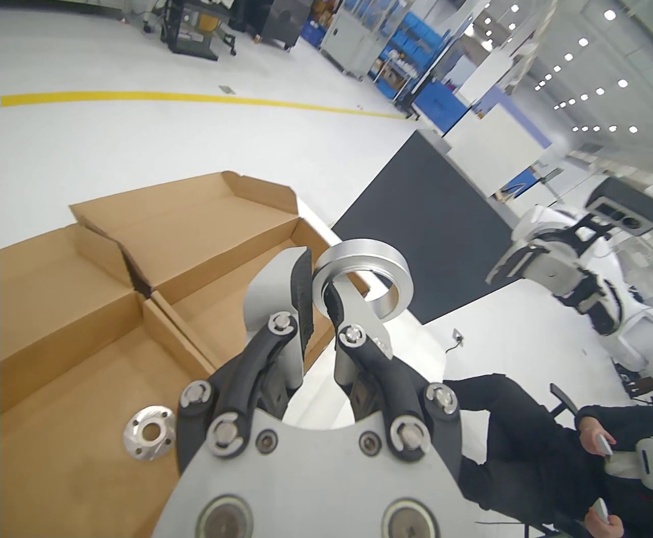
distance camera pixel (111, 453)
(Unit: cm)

24.2 centimeters

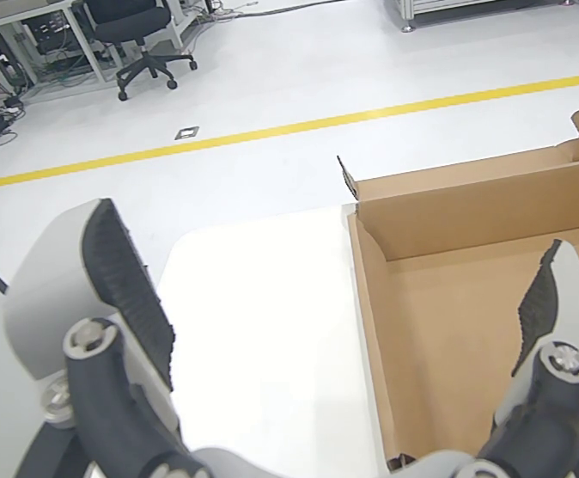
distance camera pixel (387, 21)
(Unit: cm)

302.1 centimeters

